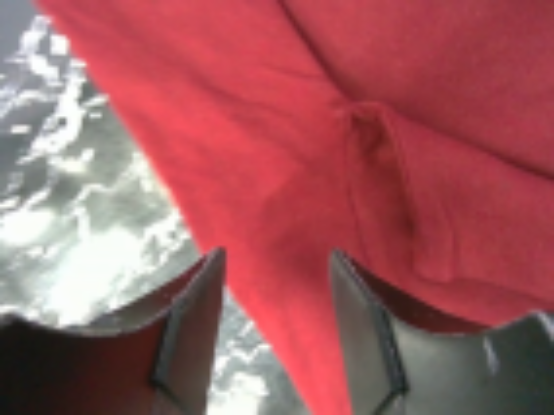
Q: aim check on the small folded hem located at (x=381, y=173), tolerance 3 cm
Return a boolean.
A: False
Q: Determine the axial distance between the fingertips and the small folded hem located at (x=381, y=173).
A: About 3.7 cm.
